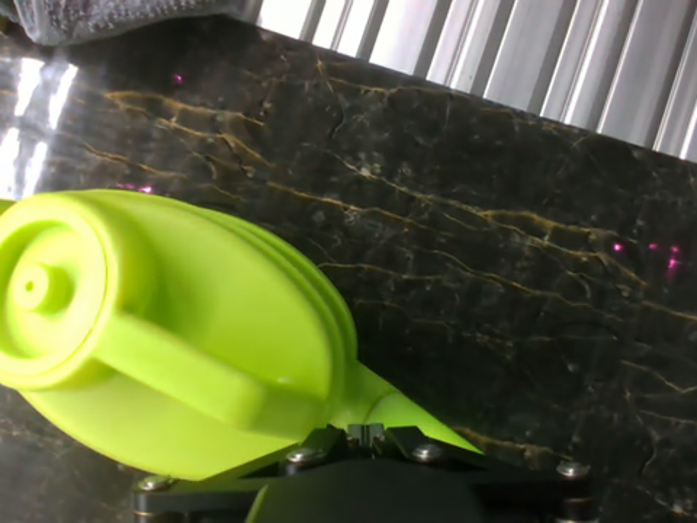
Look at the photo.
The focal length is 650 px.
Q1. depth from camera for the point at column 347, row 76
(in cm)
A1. 44 cm

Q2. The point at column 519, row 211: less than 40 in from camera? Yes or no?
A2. yes

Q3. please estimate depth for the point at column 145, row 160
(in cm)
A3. 44 cm

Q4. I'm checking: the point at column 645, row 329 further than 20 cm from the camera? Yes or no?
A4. yes

